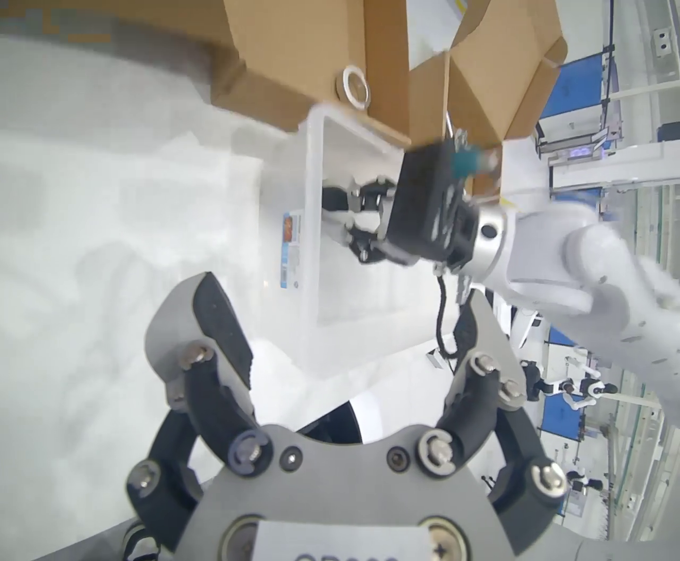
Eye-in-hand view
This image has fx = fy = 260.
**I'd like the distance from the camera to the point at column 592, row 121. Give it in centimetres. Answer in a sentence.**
The point at column 592, row 121 lies at roughly 331.9 cm from the camera.

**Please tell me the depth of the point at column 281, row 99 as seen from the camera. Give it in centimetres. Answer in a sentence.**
The point at column 281, row 99 appears at a camera distance of 19.9 cm.

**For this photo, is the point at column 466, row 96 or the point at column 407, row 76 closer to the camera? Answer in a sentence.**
Between the point at column 407, row 76 and the point at column 466, row 96, the nearer to the camera turns out to be the point at column 407, row 76.

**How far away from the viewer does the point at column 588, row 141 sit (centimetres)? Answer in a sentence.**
From the lens, the point at column 588, row 141 is about 360.5 cm away.

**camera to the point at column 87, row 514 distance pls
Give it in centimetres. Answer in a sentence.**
From where the picture was taken, the point at column 87, row 514 is about 16.3 cm away.

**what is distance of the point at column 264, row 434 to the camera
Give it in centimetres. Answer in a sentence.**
From the look of it, the point at column 264, row 434 is 6.0 cm from the camera.

